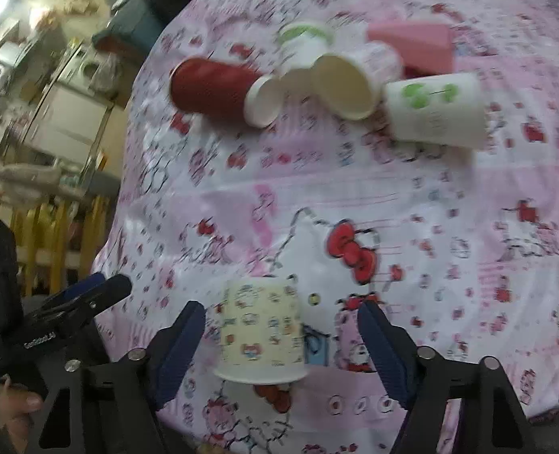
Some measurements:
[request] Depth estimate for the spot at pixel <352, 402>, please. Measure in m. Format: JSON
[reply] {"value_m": 0.154}
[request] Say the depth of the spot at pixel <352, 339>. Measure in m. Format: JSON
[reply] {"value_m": 0.170}
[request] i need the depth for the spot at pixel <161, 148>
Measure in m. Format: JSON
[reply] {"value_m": 0.332}
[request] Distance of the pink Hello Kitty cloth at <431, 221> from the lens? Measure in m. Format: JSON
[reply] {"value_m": 0.173}
